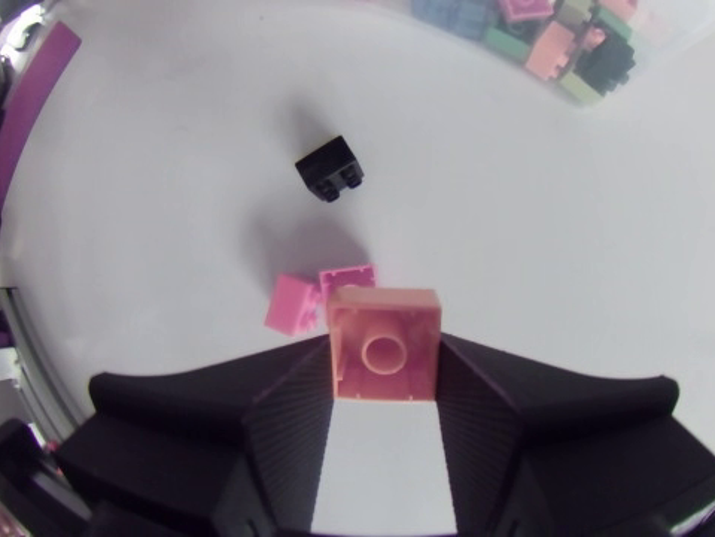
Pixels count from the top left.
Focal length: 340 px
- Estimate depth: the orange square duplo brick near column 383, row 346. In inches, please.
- About 3.6 in.
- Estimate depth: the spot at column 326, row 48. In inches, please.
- About 8.5 in.
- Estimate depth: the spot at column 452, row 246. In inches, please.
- About 7.9 in.
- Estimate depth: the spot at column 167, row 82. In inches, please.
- About 9.5 in.
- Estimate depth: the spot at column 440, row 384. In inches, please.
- About 3.5 in.
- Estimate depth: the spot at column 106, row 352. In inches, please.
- About 9.7 in.
